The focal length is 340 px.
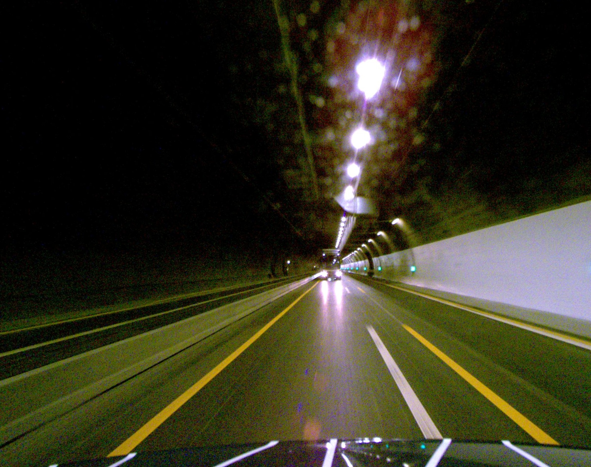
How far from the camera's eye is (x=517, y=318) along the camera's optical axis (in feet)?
27.1

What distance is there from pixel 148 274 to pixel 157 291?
124 cm

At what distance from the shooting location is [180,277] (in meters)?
23.3

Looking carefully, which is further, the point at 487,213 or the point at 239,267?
the point at 239,267

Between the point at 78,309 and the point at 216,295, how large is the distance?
30.7ft

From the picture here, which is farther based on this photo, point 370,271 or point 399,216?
point 370,271

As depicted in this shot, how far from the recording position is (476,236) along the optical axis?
1411cm

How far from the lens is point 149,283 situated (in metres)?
19.4

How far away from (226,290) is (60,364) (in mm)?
20704

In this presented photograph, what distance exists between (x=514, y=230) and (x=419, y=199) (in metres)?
7.37

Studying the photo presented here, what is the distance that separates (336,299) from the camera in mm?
17151

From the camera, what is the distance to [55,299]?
13.3 m

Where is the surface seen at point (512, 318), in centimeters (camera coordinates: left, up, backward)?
(-593, -229, -830)

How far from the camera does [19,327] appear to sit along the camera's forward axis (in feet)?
35.5

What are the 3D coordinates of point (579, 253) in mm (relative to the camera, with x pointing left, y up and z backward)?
(-7503, -499, -8053)

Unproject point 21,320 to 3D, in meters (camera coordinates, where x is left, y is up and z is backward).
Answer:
(8.69, -2.85, -11.66)

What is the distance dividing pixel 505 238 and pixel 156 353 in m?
11.9

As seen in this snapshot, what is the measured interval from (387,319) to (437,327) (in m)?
2.03

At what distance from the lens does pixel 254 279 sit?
42.3m

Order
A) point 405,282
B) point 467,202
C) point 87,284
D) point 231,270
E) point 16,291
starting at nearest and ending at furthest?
point 16,291 < point 467,202 < point 87,284 < point 405,282 < point 231,270

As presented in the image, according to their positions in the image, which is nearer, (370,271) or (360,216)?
(360,216)

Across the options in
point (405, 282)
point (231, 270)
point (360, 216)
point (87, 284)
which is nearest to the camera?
point (87, 284)

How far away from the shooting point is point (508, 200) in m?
10.8
